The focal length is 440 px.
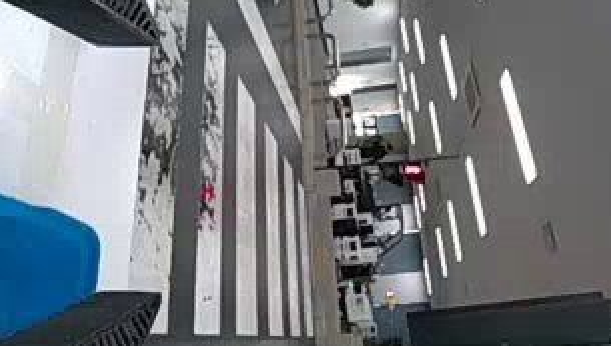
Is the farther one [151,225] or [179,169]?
[179,169]

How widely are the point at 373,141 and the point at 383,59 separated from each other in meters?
1.643

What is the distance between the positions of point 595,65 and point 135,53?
127.12 inches

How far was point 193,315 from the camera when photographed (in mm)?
2537

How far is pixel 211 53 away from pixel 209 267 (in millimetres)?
1620

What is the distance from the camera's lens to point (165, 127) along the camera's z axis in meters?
2.446

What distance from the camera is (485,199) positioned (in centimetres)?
608.8

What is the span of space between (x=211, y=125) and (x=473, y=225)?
5.144 metres

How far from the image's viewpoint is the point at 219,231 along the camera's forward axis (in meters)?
3.093

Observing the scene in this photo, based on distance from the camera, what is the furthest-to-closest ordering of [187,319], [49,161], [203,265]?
1. [203,265]
2. [187,319]
3. [49,161]

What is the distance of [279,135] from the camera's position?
18.270 ft

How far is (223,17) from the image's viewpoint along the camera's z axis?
12.232 feet

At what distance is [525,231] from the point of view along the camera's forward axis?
4623 mm

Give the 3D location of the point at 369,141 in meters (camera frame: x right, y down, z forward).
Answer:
(1.280, -0.641, 8.633)

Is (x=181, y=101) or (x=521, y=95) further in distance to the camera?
(x=521, y=95)

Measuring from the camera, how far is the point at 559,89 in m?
3.487

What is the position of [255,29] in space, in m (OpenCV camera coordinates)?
(-0.557, -1.618, 4.861)

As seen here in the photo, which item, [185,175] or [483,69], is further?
[483,69]

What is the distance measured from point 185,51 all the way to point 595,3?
2.773 meters

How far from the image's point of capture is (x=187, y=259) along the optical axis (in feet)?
8.318

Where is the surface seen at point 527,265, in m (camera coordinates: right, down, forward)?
(2.438, 1.011, 4.687)

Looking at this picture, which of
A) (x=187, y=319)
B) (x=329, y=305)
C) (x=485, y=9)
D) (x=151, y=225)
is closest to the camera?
(x=151, y=225)

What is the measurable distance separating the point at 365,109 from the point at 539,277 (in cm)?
509.3
